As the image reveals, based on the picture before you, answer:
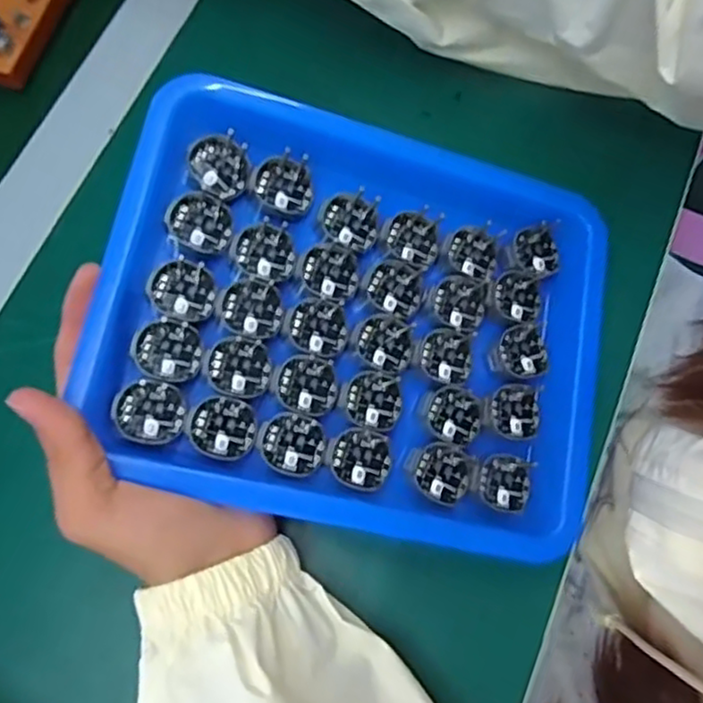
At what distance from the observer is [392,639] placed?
11.58 inches

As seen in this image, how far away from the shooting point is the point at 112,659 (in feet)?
1.027

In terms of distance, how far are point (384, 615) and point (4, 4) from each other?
38.9 centimetres

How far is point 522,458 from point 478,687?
9.8cm

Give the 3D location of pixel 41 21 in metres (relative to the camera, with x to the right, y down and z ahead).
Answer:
(-0.178, -0.189, 0.397)

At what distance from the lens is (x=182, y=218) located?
0.988ft

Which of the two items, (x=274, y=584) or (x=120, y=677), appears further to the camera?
(x=120, y=677)

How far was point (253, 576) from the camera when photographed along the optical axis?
0.267 metres

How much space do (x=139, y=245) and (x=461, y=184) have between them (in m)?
0.149

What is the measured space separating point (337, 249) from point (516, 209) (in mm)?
90

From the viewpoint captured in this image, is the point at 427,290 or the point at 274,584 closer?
the point at 274,584

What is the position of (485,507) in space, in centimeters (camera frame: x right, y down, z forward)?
(5.8, 6.8, 30.3)

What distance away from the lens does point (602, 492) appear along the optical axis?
0.419 meters

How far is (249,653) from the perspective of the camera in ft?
0.796

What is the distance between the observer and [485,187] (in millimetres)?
327

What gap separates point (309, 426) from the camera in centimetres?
29.6

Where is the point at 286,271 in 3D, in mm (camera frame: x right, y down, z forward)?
(-29, -36, 308)

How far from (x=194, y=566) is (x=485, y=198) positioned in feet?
0.686

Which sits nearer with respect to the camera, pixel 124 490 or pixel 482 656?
pixel 124 490

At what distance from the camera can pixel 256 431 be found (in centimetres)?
29.1

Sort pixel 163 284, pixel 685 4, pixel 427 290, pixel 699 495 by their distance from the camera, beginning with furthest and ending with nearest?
pixel 427 290 → pixel 163 284 → pixel 685 4 → pixel 699 495

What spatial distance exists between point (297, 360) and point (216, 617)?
10.8 cm

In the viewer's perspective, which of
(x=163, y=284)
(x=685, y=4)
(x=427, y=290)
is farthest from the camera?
(x=427, y=290)
